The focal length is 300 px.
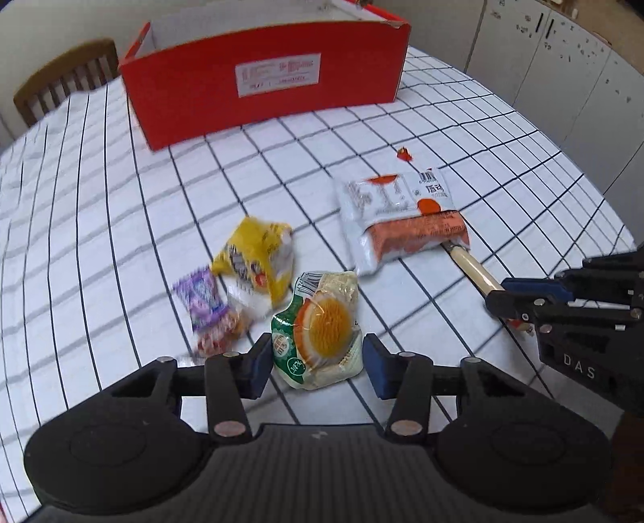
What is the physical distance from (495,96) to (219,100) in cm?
39.7

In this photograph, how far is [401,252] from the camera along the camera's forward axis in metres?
0.195

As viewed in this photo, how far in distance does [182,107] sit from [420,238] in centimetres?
23.3

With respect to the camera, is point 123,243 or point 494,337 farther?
point 123,243

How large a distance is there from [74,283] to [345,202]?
0.223m

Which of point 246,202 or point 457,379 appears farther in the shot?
point 246,202

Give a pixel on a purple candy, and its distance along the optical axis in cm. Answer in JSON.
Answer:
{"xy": [199, 302], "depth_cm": 17.3}

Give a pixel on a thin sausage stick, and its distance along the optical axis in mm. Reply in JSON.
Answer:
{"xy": [471, 265], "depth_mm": 193}

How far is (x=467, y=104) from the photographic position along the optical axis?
1.062ft

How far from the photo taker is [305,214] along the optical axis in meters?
0.220

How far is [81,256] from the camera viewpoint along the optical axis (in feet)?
0.648

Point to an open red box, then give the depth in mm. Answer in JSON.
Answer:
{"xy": [262, 93], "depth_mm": 246}

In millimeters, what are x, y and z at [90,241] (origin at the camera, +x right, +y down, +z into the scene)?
(-195, -24, 205)

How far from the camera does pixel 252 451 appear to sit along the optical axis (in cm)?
5.2

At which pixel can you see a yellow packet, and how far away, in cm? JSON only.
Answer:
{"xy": [257, 257], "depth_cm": 15.7}

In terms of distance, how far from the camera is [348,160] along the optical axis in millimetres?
250

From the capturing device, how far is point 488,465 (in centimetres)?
4.3

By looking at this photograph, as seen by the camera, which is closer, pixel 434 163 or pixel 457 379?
pixel 457 379

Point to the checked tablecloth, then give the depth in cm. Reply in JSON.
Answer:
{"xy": [100, 193], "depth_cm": 23.1}

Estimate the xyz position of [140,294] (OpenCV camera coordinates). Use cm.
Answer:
(-12.4, 1.8, 18.5)

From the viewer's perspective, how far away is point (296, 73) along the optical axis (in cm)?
23.7

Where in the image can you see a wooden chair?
(60, 81)

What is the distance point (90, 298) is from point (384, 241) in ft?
0.710
